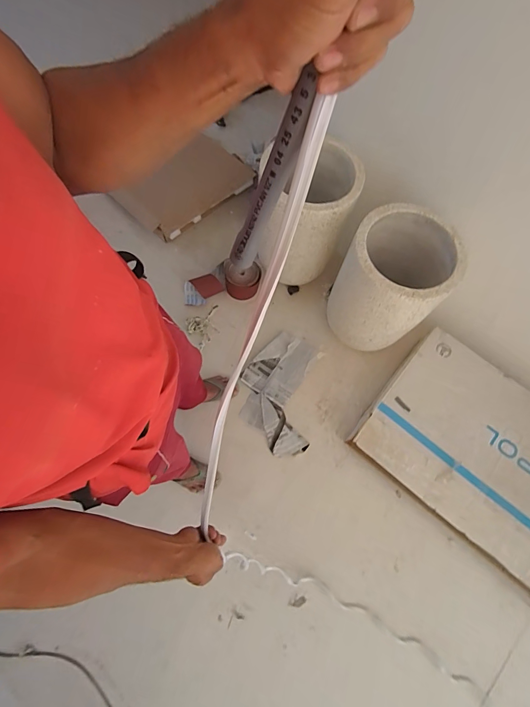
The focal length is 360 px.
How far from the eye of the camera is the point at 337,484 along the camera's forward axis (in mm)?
1327

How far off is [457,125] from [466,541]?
4.539 ft

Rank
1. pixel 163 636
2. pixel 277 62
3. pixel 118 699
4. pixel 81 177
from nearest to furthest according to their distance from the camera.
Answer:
pixel 277 62 → pixel 81 177 → pixel 118 699 → pixel 163 636

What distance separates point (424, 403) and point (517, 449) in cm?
35.9

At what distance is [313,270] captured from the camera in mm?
1438

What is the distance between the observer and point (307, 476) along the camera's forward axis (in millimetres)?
1325

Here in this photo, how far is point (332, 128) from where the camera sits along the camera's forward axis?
3.896 ft

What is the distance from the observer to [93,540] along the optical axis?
1.397ft

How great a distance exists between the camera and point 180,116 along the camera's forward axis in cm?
27.3

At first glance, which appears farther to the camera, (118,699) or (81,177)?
(118,699)

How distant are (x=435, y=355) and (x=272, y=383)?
64.3 cm

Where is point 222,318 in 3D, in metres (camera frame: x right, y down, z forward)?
(-0.186, -0.152, 1.558)

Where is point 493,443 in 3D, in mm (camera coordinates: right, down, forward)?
(819, 324, 1293)

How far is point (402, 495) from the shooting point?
4.389ft

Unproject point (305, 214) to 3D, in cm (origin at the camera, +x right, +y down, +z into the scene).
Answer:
(12.3, -42.5, 110.0)

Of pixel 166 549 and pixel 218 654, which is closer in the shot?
pixel 166 549

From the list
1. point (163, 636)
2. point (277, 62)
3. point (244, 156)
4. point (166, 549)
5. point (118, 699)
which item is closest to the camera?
point (277, 62)

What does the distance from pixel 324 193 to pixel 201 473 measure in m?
1.089

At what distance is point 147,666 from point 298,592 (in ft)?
1.759

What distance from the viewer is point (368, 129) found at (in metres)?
1.166

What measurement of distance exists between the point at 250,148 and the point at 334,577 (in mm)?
2007

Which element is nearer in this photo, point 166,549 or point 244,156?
point 166,549

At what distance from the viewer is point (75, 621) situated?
120.6 cm
